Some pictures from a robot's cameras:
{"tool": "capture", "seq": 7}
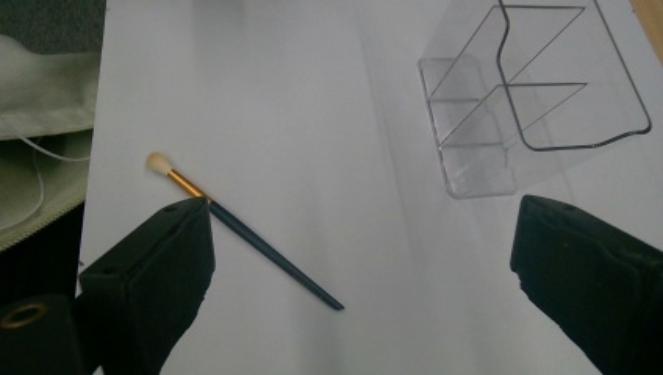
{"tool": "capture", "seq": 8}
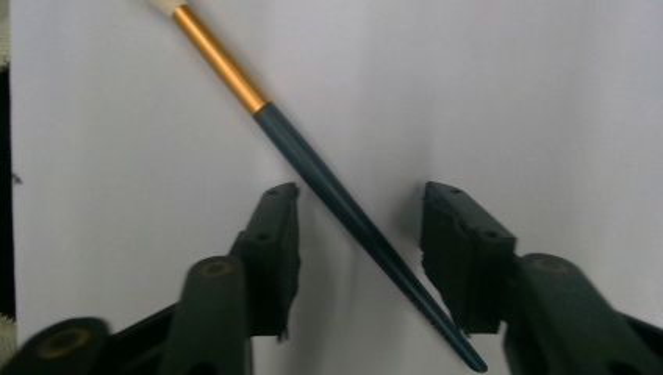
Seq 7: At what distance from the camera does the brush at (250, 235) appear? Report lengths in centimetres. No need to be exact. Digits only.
22
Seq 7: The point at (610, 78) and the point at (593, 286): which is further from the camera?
point at (610, 78)
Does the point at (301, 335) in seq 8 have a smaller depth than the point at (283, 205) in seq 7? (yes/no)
yes
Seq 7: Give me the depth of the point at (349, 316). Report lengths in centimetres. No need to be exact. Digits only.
22
